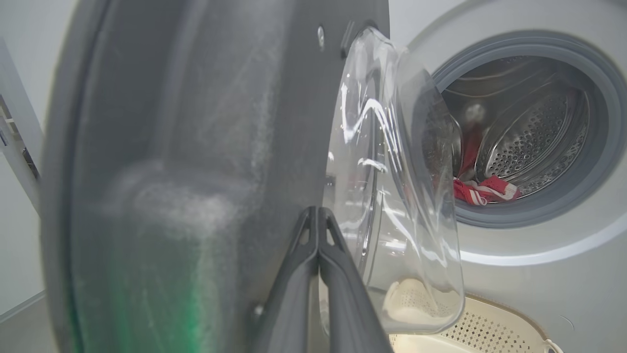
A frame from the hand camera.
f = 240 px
> Guess how far pixel <493, 89> is from the lens.
60.6 centimetres.
> Measure how far pixel <521, 294> and pixel <493, 89> are from each other.
49.7 centimetres.
> Camera distance of pixel <479, 117>?
65.2 centimetres.
> Please give distance of pixel <564, 235> from pixel <490, 262>.
13.4 centimetres.
> Give me the depth of pixel <564, 235>.
41.2 centimetres.
> Distance, pixel <528, 285> to pixel <479, 117>?
43.4 centimetres.
